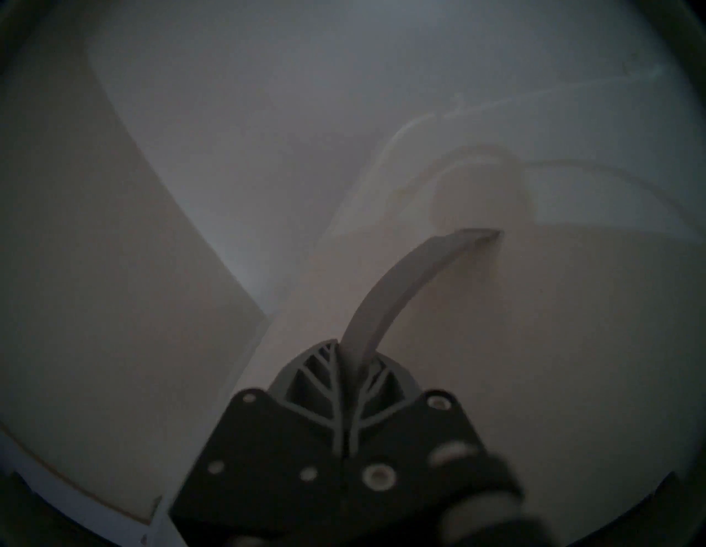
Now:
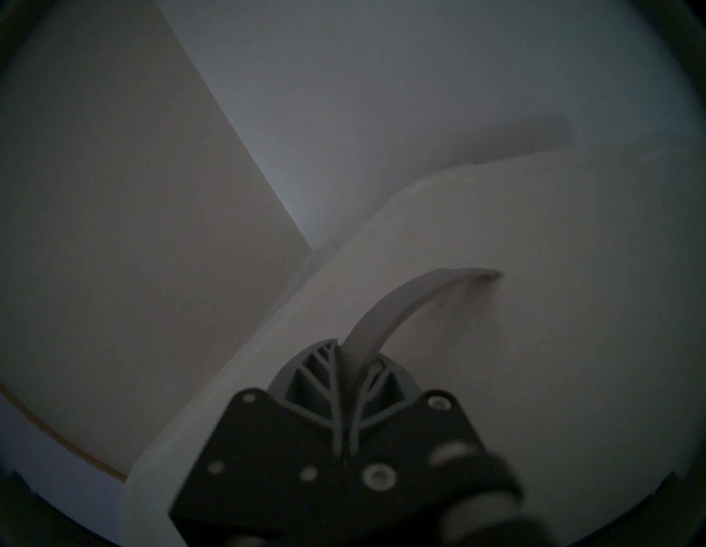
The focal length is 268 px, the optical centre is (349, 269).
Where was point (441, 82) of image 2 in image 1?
[345, 200]
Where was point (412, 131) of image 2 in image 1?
[328, 231]
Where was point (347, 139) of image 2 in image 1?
[282, 234]
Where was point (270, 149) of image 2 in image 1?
[222, 237]
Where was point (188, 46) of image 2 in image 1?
[146, 152]
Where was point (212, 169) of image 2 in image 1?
[174, 257]
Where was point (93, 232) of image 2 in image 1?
[85, 322]
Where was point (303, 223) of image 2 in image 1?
[252, 291]
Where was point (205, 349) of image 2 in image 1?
[177, 407]
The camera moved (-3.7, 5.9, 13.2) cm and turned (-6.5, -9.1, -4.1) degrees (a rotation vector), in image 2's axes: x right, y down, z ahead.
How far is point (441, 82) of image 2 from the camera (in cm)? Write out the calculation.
Match in image 1: (345, 200)
Lens distortion: too large to triangulate
Depth ≈ 28.8 cm
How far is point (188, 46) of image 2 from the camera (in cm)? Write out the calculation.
Match in image 1: (146, 152)
Lens distortion: too large to triangulate
Depth ≈ 36.0 cm
